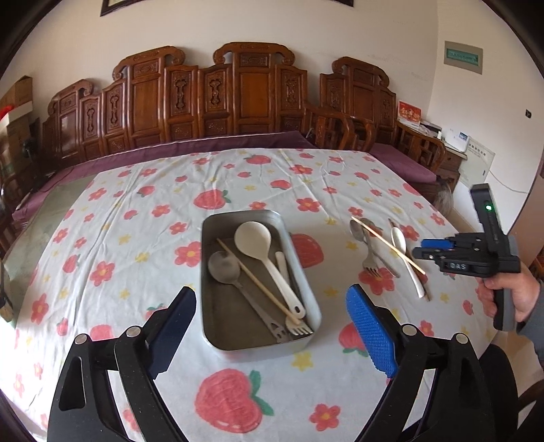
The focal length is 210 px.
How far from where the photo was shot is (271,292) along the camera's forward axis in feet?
0.913

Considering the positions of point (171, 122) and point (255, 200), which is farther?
point (171, 122)

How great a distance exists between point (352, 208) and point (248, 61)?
1.190 meters

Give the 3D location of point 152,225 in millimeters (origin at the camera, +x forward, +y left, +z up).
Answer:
(366, 236, 12)

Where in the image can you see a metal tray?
(211,306)

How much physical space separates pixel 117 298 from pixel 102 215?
266mm

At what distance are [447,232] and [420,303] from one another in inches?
11.69

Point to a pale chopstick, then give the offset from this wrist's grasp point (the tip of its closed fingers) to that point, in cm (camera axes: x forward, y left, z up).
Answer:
(258, 282), offset (15.2, 1.7, -3.6)

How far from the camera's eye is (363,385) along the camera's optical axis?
0.180 metres

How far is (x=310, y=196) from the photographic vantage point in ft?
1.557

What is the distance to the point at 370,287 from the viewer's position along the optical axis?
29.2cm

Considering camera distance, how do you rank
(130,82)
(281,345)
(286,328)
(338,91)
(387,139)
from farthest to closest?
1. (387,139)
2. (338,91)
3. (130,82)
4. (286,328)
5. (281,345)

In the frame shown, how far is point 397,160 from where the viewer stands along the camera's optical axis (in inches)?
40.70

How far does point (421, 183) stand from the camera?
3.252ft

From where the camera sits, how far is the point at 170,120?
1.057 m

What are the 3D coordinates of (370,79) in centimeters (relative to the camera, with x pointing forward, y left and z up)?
(114.1, -74.6, 114.8)

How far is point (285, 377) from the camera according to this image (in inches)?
7.58

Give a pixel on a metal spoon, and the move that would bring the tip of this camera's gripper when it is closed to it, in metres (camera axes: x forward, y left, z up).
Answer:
[224,269], offset (0.150, 0.064, -0.017)

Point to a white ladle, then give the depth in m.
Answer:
(253, 240), 0.323 m

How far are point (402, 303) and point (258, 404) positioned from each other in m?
0.250

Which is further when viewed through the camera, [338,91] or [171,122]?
[338,91]
